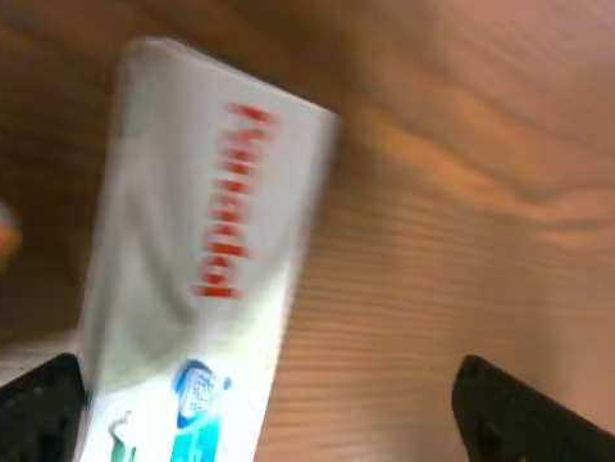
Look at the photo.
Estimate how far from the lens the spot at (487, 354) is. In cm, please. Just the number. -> 22.7
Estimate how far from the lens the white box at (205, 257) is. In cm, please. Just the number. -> 9.8
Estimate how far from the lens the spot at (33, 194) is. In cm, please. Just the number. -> 9.5
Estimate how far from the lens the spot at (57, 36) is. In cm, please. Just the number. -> 9.2
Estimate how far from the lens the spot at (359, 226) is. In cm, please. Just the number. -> 15.9
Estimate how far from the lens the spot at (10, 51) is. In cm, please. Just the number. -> 8.8
